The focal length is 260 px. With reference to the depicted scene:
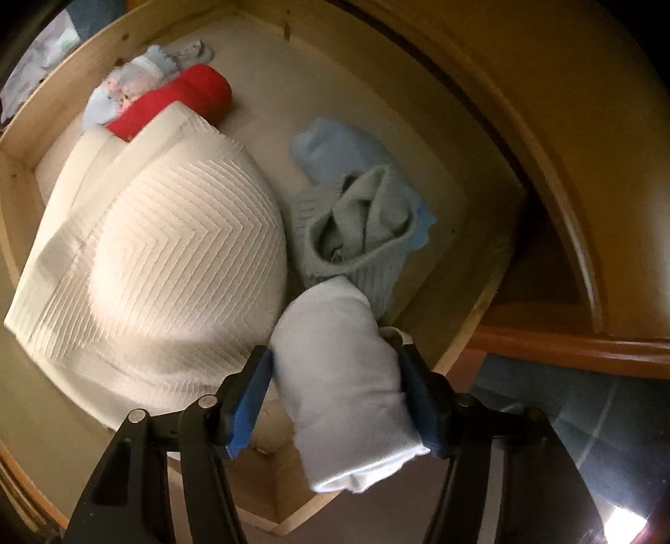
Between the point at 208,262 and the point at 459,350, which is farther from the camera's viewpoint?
the point at 459,350

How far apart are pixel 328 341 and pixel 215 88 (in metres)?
0.162

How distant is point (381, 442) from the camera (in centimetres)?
6.8

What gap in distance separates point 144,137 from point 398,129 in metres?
0.188

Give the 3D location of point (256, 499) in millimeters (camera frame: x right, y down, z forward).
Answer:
(-40, 115, 97)

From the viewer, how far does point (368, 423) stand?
7.2 cm

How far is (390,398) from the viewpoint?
3.09 inches

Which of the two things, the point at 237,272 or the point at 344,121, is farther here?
the point at 344,121

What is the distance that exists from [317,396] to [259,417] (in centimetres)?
9.2

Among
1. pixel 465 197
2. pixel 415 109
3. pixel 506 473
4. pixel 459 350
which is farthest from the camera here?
pixel 465 197

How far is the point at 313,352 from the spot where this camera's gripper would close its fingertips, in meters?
0.042

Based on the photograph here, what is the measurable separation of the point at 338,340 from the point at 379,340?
0.017 m

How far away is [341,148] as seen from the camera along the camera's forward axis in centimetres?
12.1

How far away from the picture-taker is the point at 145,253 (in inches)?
3.07

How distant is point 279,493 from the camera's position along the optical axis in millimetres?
108

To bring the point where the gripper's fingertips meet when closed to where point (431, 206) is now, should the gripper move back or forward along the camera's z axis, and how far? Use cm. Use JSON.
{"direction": "forward", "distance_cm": 6.0}

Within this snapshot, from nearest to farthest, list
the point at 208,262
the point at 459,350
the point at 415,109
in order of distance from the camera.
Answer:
the point at 208,262, the point at 459,350, the point at 415,109

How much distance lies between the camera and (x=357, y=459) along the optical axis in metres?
0.066

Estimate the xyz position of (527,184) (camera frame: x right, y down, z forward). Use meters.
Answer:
(0.145, -0.074, 0.138)

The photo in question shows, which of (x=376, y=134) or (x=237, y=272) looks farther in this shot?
(x=376, y=134)

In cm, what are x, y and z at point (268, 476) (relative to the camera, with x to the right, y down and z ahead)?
(-4.0, 11.9, 12.4)

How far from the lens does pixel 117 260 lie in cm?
7.5

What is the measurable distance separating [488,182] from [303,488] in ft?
0.806

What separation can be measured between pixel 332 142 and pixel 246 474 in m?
0.194

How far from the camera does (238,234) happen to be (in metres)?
0.095

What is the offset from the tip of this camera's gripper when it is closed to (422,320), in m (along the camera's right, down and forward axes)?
(0.054, -0.015, 0.021)

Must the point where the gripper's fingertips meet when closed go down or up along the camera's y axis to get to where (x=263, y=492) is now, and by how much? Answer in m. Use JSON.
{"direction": "down", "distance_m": 0.081}
